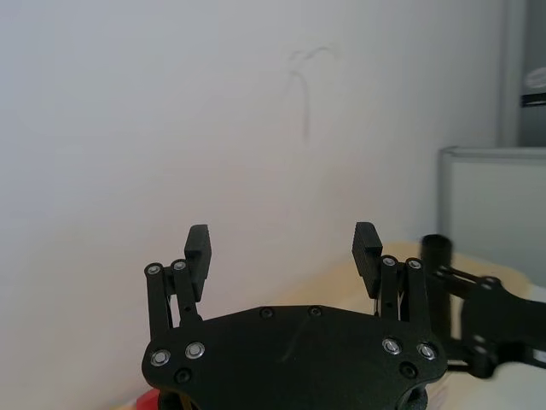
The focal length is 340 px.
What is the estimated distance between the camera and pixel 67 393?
40.4cm

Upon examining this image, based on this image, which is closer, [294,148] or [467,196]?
[294,148]

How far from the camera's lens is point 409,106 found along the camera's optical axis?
0.697 metres

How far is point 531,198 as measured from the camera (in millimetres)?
673

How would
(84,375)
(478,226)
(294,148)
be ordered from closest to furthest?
(84,375)
(294,148)
(478,226)

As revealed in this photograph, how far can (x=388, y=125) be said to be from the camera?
67.0cm

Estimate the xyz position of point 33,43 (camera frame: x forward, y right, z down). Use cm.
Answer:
(31.8, -22.8, -15.6)

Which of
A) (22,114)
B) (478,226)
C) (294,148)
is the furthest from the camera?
(478,226)

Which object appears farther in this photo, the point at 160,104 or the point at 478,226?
the point at 478,226

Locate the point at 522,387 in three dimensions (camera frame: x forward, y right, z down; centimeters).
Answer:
(43.0, 32.3, 23.4)

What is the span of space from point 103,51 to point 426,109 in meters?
0.645

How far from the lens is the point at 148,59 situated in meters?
0.380

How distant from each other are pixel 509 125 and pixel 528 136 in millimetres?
55

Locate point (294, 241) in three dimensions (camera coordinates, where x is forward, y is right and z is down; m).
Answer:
(0.603, 0.040, 0.063)

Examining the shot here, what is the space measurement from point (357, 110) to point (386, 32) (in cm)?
15.5

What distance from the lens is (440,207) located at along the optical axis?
82.1cm

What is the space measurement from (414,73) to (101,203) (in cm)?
62.8

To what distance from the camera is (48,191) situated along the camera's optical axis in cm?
35.5

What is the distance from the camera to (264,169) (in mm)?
523

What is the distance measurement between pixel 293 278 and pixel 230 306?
135mm

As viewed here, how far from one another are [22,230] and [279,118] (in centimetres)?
35.5

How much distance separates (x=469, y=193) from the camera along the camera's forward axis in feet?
2.499
